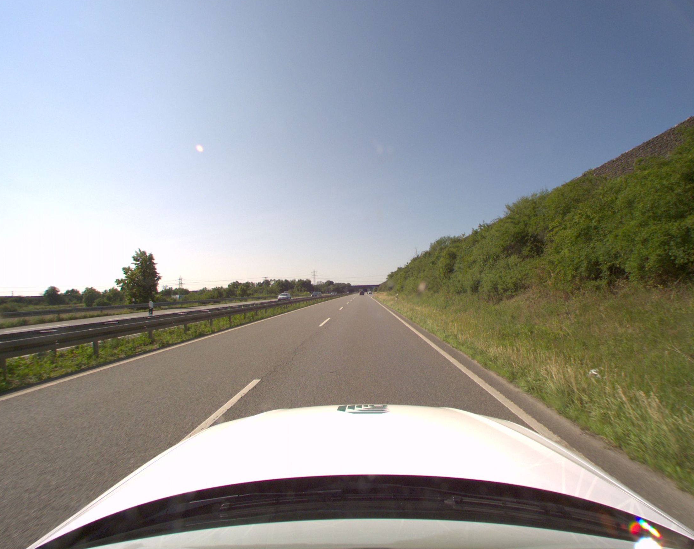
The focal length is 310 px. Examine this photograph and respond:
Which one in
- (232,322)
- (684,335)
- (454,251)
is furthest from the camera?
(454,251)

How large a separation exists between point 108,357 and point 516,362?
356 inches

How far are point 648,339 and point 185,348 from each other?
11.0 metres

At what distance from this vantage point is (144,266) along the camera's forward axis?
35372 millimetres

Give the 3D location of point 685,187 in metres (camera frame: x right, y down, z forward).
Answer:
(8.34, -2.10, 7.35)

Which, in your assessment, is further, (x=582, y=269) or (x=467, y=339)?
(x=582, y=269)

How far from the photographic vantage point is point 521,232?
15.8 meters

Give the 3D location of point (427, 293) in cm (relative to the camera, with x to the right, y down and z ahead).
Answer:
(821, 199, 3086)

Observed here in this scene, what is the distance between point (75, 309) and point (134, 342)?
17.4 m

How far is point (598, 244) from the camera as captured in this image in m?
8.94

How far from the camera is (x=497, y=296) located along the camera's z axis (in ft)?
45.0

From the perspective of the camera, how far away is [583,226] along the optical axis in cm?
948

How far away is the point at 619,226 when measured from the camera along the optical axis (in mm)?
8610

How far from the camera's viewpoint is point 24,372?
629 centimetres

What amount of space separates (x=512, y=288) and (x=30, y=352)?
1650 cm

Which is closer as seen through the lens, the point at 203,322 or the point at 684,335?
the point at 684,335

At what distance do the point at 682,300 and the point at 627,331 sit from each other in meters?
1.24

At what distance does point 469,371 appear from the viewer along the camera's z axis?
5451 millimetres

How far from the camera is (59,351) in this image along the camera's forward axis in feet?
24.8

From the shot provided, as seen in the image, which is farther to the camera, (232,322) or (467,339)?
(232,322)

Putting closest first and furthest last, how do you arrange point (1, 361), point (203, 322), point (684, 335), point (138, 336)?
1. point (684, 335)
2. point (1, 361)
3. point (138, 336)
4. point (203, 322)

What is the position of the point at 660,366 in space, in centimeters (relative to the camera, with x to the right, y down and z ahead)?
(543, 157, 504)

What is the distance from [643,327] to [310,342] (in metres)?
8.04
